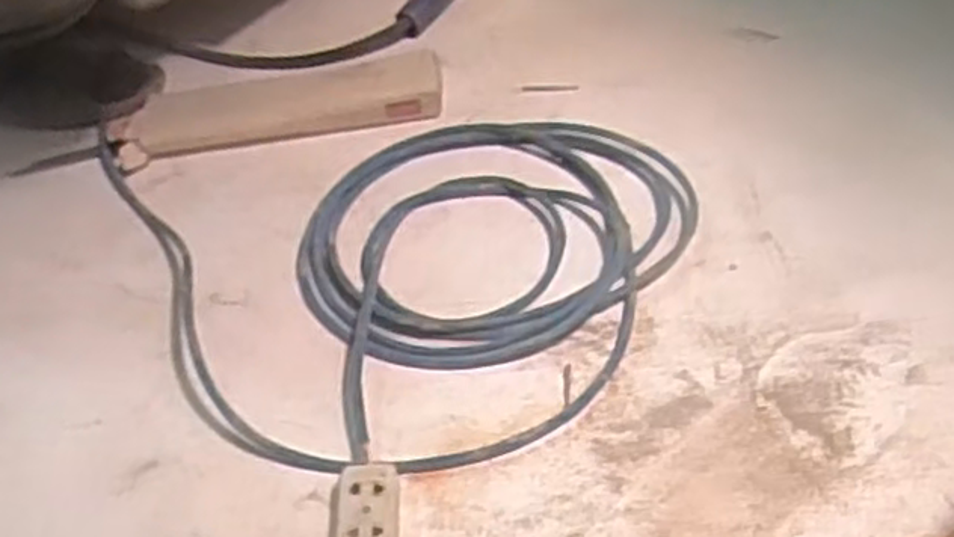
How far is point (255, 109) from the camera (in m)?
1.055
